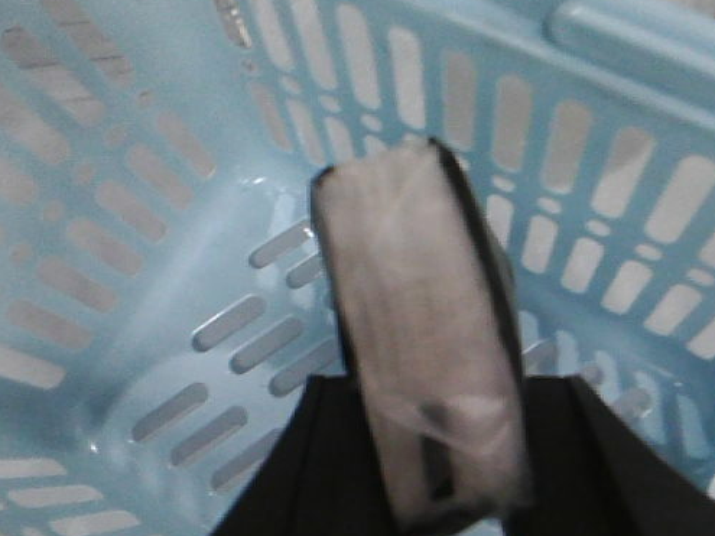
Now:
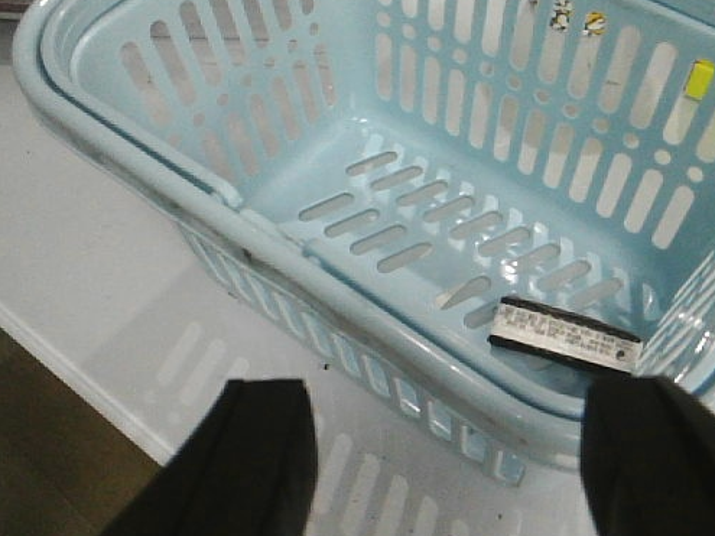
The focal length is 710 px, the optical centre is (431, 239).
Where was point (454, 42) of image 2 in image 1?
[358, 105]
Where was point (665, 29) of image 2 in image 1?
[695, 141]
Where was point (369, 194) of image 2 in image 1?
[284, 295]
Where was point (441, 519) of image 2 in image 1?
out of view
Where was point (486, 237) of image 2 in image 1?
hidden
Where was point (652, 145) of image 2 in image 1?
[683, 262]
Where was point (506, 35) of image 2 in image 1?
[432, 111]
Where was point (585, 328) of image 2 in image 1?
out of view
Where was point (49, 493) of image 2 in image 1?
hidden
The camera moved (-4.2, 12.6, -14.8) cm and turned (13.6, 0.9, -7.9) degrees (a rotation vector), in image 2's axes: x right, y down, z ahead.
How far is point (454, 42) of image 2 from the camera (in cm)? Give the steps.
Match in image 1: (358, 105)
Lens distortion: small
Without the rotation = (358, 105) rotated by (-13.6, -0.9, 7.9) degrees = (355, 265)
Shift in y = 265 − 42 = 223 px
Pixels from centre = 265 − 239 = 26 px
Depth = (focal length × move down − pixels from centre × move ahead) / shift = (710 × 12.6 − 26 × (-14.8)) / 223 = (8946 − (-384.8)) / 223 = 9330.8 / 223 = 41.8 cm
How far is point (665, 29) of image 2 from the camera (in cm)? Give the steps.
Match in image 1: (695, 141)
Lens distortion: small
Without the rotation = (695, 141) rotated by (-13.6, -0.9, 7.9) degrees = (682, 346)
Shift in y = 346 − 29 = 317 px
Pixels from centre = 346 − 239 = 107 px
Depth = (focal length × move down − pixels from centre × move ahead) / shift = (710 × 12.6 − 107 × (-14.8)) / 317 = (8946 − (-1583.6)) / 317 = 10529.6 / 317 = 33.2 cm
